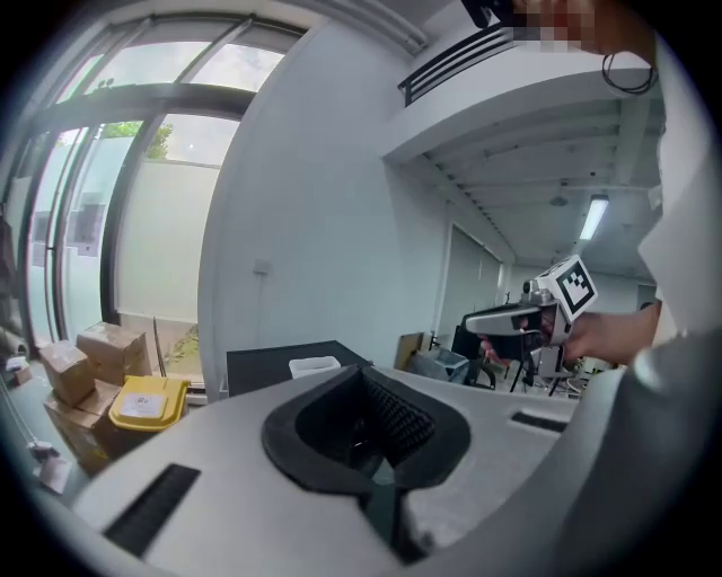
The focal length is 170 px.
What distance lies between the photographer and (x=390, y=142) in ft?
4.27

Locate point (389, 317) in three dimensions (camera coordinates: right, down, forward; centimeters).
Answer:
(26.8, 31.5, 167.9)

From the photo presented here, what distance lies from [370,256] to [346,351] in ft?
2.76

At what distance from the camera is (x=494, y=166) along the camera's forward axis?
4.677 ft

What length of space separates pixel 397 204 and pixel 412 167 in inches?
19.94

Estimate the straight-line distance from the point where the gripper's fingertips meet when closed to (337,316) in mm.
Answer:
1269

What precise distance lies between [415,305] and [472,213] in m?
1.95

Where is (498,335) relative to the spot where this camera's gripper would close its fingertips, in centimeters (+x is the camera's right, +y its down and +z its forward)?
(20.0, 2.3, 10.7)

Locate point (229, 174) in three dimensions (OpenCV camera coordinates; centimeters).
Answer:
(-83.3, -70.0, 78.7)

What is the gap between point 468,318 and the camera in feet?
0.75

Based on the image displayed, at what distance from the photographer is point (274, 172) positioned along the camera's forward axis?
0.94 meters

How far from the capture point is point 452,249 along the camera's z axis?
255.6 cm

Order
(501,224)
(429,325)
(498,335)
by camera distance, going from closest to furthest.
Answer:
1. (498,335)
2. (429,325)
3. (501,224)

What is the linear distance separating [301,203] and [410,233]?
3.662ft

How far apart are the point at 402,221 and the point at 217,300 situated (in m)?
1.67

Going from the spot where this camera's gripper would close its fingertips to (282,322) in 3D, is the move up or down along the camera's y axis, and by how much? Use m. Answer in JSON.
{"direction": "down", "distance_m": 0.205}

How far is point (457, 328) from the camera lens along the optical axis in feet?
8.05

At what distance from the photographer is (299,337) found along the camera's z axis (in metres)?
1.19

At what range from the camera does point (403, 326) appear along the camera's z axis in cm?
181.8

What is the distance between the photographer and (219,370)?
873 mm

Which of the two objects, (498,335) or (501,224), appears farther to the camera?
(501,224)

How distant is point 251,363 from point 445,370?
1.66 m

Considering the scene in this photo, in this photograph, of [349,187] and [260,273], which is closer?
[260,273]

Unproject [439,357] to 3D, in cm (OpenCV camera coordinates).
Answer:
(101.1, 95.7, 205.4)

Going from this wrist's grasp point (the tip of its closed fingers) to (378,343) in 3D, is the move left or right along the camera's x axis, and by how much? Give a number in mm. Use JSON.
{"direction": "right", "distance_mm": 144}

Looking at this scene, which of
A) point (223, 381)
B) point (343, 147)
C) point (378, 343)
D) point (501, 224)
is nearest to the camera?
point (223, 381)

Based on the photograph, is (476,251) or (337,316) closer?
(337,316)
